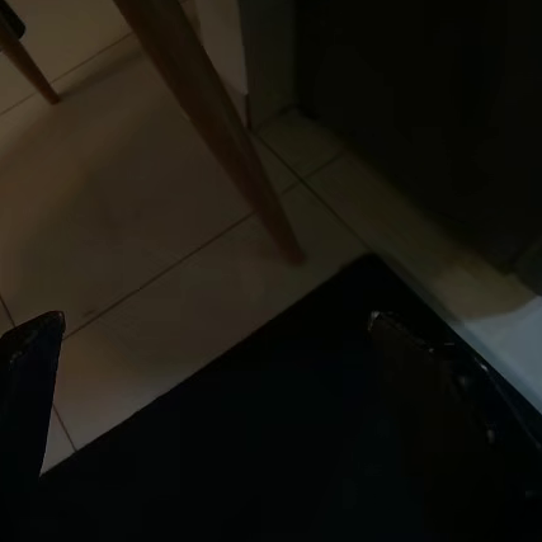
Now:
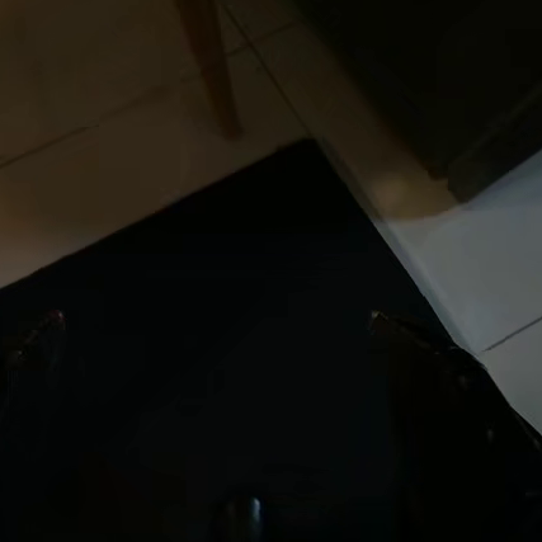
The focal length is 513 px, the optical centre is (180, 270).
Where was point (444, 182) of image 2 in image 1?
[515, 276]
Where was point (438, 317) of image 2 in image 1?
[541, 416]
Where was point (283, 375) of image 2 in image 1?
[389, 493]
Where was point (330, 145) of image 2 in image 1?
[393, 256]
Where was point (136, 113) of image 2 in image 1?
[207, 254]
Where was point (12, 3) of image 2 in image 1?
[88, 175]
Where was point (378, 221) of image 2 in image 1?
[456, 323]
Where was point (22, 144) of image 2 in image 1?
[110, 295]
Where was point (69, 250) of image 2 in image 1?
[164, 389]
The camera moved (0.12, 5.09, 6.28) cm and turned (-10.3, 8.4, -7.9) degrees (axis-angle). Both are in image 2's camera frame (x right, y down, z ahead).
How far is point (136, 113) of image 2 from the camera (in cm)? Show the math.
Match in image 1: (207, 254)
Lens distortion: small
Corrected for the turn = (207, 254) rotated by (10.3, -8.4, 7.9) degrees = (140, 159)
Shift in y = 159 − 113 = 46 px
Pixels from centre = 159 − 270 = -111 px
Depth = (focal length × move down − pixels from centre × move ahead) ÷ shift = (513 × 5.09 − (-111) × 6.28) ÷ 46 = (2611.17 − (-697.08)) ÷ 46 = 3308.25 ÷ 46 = 71.9 cm
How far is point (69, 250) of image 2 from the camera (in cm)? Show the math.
Match in image 1: (164, 389)
Lens distortion: small
Corrected for the turn = (164, 389) rotated by (10.3, -8.4, 7.9) degrees = (79, 288)
Shift in y = 288 − 250 = 38 px
Pixels from centre = 288 − 270 = 18 px
Depth = (focal length × move down − pixels from centre × move ahead) ÷ shift = (513 × 5.09 − 18 × 6.28) ÷ 38 = (2611.17 − 113.04) ÷ 38 = 2498.13 ÷ 38 = 65.7 cm
